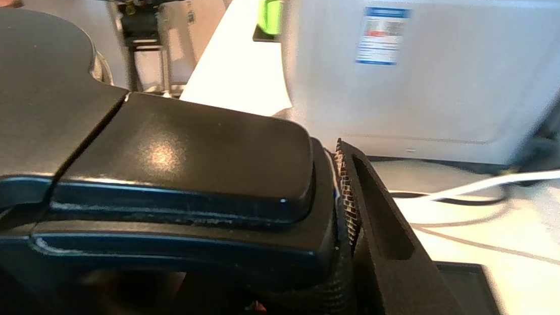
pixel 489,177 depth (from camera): 485 millimeters.
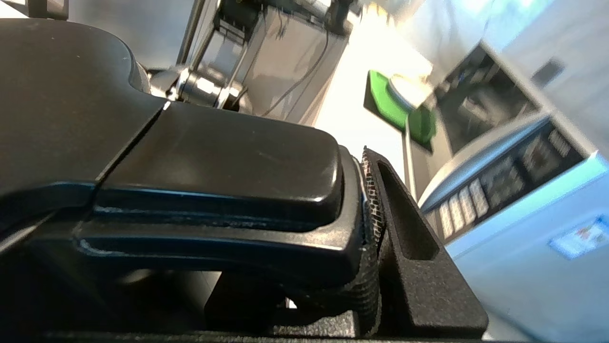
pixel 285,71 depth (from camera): 1457 millimeters.
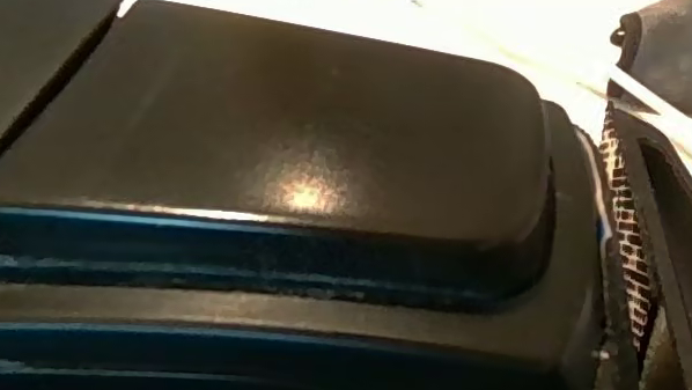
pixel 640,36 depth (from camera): 421 millimeters.
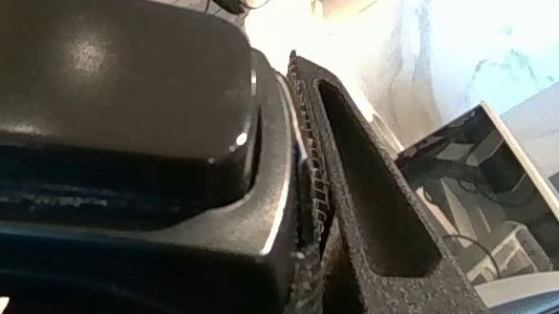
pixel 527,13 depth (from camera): 1306 millimeters.
